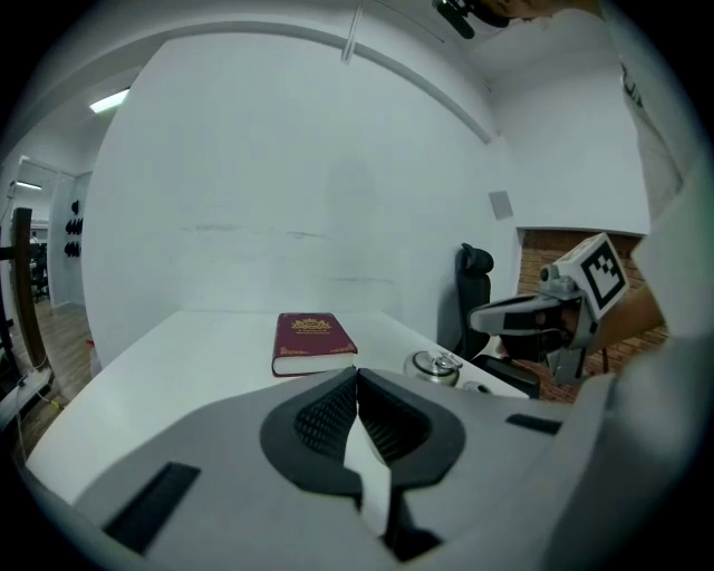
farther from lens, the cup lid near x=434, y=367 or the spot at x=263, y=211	the spot at x=263, y=211
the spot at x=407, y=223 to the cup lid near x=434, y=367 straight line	72.2 cm
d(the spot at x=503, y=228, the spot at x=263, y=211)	160.1 cm
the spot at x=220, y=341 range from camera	32.9 cm
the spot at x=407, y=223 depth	73.4 cm
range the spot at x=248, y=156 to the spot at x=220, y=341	58.7 cm
